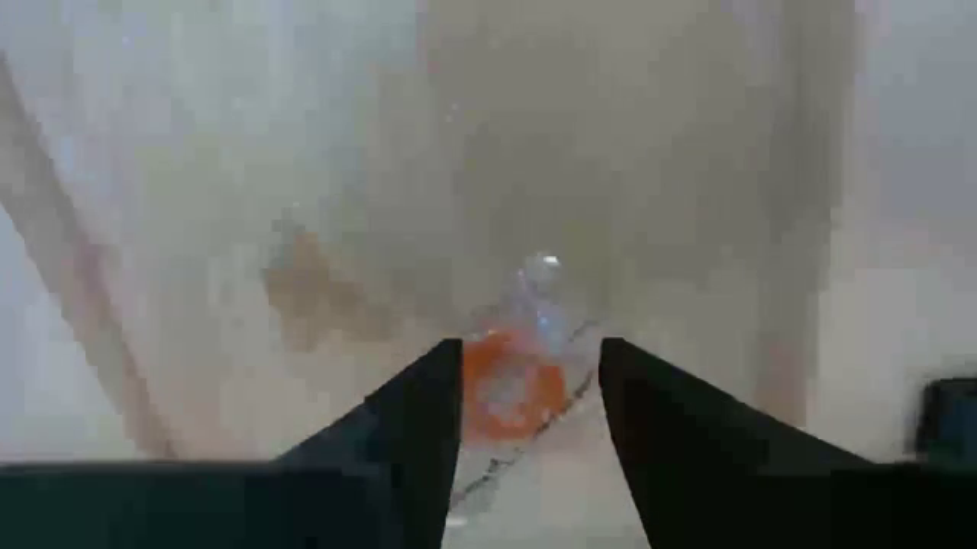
How far does the orange-red candy at <501, 386> sit from the gripper fingertips? A rough figure will do. Spell it out.
two centimetres
